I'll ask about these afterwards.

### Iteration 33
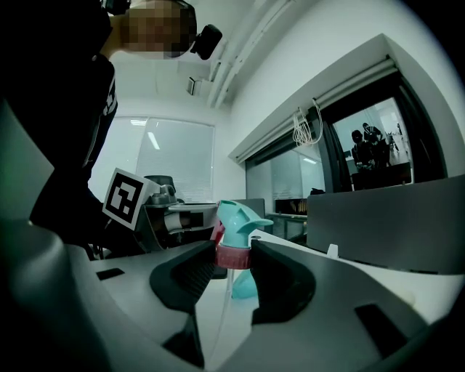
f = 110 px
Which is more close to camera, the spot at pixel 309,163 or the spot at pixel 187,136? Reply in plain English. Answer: The spot at pixel 309,163 is closest.
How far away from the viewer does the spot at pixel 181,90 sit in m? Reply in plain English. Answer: The camera is 1.60 meters from the spot at pixel 181,90.

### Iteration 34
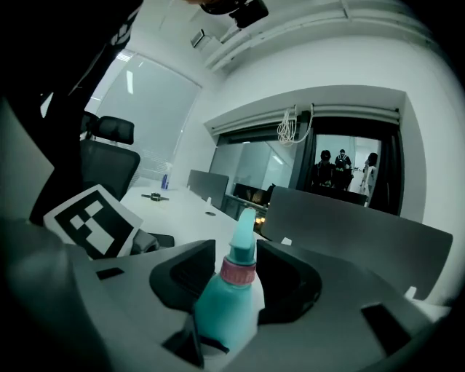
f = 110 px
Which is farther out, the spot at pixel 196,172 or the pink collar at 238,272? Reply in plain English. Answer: The spot at pixel 196,172 is more distant.

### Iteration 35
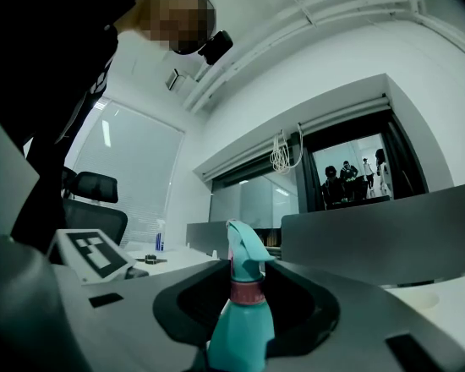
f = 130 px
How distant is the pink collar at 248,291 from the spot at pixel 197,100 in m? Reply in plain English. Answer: Approximately 2.25 meters.
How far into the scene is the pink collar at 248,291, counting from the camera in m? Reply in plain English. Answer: About 0.09 meters.
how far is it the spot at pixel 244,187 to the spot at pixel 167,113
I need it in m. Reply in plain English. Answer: About 1.55 meters, straight-line.
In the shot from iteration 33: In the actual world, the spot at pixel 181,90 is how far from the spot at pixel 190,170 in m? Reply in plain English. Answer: About 1.62 meters.
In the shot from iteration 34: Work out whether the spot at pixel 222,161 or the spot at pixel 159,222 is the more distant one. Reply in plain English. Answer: It would be the spot at pixel 222,161.
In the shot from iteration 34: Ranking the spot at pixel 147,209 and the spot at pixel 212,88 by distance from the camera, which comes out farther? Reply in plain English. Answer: The spot at pixel 212,88 is further.
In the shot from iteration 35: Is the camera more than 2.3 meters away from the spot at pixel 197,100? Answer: no
